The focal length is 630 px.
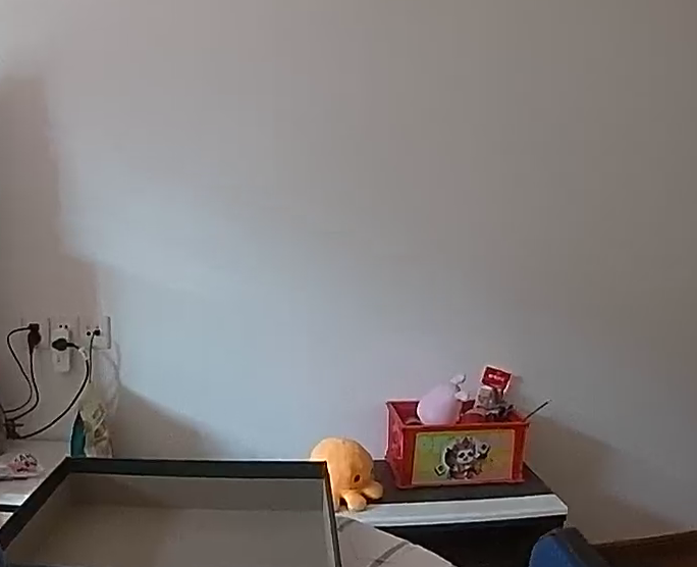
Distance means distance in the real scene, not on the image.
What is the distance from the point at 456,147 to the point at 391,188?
209 mm

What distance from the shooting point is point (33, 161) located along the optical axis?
149.0cm

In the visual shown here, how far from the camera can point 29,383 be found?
150.0 centimetres

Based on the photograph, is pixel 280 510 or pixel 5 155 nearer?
pixel 280 510

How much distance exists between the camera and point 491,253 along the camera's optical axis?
1649mm

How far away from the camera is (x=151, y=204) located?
1.54m

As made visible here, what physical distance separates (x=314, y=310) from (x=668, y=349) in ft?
3.56

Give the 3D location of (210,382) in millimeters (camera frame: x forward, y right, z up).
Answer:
(1577, -354, -254)

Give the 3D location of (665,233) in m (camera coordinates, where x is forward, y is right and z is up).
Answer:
(1.714, 0.955, 0.171)

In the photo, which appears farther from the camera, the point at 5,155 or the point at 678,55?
the point at 678,55

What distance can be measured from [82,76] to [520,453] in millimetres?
1477

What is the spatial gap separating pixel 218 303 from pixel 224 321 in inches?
1.94

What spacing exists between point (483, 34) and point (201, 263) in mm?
989

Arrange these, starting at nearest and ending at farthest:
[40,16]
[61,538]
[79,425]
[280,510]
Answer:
[61,538] < [280,510] < [79,425] < [40,16]

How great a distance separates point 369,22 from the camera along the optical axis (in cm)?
158.1

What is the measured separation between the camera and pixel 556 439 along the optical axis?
170.7 cm

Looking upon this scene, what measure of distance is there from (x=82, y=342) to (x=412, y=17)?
4.048ft

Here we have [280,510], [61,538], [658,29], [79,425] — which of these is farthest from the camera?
[658,29]

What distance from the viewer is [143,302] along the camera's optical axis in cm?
154.6

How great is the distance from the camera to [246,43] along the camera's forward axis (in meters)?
1.54

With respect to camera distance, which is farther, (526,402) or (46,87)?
(526,402)

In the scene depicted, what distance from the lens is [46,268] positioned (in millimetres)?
1509

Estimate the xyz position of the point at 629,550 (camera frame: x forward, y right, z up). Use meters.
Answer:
(1.755, 0.935, -0.818)
